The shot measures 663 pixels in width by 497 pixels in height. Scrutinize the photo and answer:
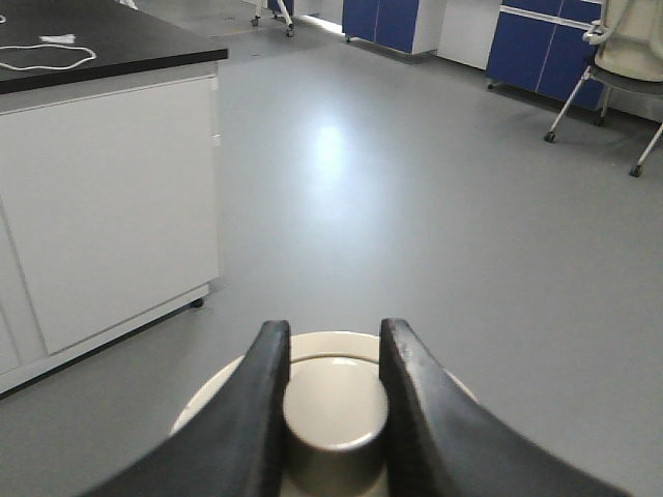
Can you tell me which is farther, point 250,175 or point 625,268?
point 250,175

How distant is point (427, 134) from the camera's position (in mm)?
2962

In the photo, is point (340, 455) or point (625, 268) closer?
point (340, 455)

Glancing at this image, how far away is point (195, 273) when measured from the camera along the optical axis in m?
1.52

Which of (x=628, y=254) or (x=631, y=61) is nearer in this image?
(x=628, y=254)

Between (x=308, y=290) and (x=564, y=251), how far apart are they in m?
1.03

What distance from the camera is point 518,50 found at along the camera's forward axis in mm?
3420

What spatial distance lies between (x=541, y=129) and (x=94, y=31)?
262.1cm

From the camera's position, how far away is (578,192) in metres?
2.45

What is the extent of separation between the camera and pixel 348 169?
8.237 ft

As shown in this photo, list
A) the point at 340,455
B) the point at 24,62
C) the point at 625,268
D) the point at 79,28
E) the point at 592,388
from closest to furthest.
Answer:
1. the point at 340,455
2. the point at 24,62
3. the point at 79,28
4. the point at 592,388
5. the point at 625,268

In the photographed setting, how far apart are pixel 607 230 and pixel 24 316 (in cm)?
211.0

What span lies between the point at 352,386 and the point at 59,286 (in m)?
1.31

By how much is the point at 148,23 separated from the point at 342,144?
150.0cm

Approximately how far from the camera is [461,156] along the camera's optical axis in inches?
107.18

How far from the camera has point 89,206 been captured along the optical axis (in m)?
1.19

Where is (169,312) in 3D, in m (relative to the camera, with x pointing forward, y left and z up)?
(1.581, 0.495, -0.250)

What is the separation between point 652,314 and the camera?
67.43 inches

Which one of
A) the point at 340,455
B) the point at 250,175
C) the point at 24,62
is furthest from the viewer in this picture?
the point at 250,175

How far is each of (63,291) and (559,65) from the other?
10.266 feet

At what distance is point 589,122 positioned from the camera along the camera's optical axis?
3.28m

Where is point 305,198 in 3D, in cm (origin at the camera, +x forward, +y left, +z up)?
(224.8, 11.2, 14.4)

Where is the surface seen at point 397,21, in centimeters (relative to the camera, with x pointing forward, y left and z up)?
(405.6, -52.5, 165.5)
